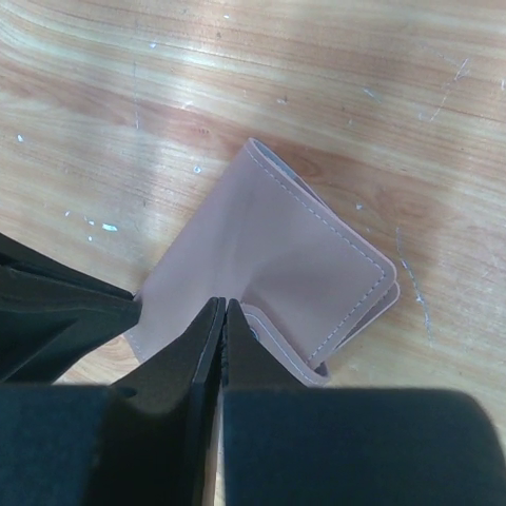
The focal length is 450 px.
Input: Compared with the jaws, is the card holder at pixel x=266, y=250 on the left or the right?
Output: right
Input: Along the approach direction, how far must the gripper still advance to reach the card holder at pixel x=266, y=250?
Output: approx. 2.3 centimeters
